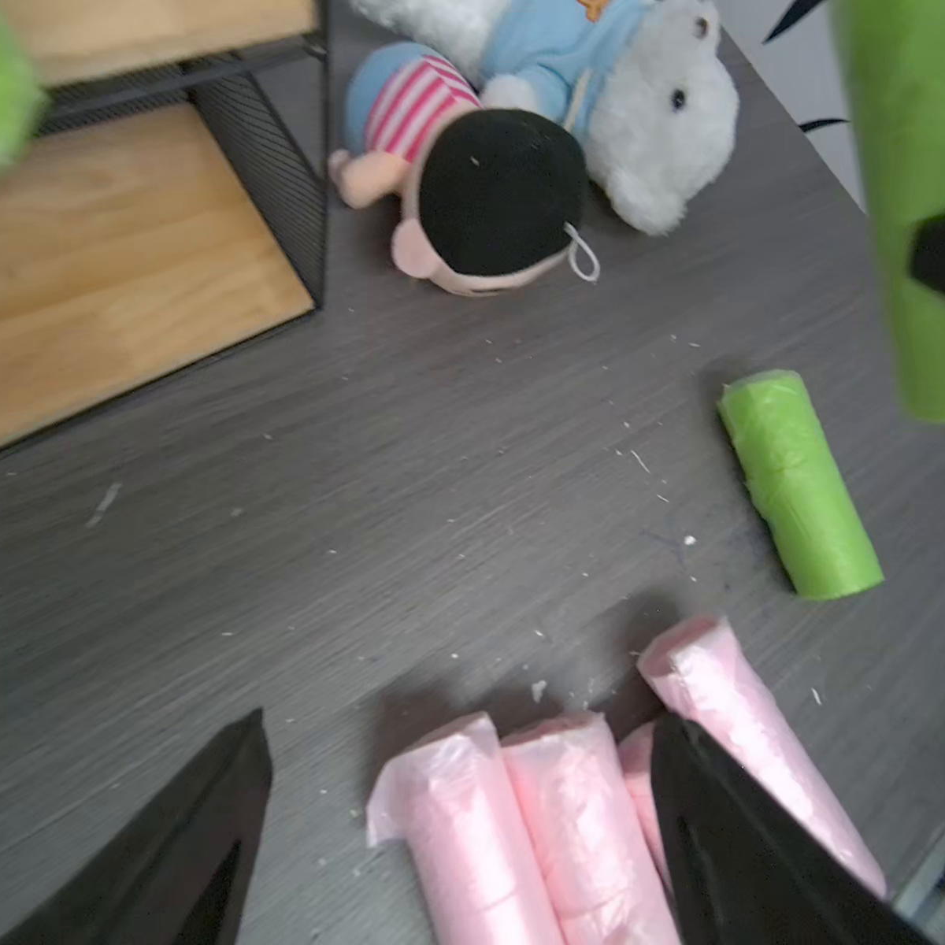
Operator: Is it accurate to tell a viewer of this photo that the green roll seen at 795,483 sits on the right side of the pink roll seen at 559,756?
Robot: yes
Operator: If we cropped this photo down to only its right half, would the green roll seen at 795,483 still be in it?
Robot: yes
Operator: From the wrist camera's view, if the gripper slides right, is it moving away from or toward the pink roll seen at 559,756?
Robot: toward
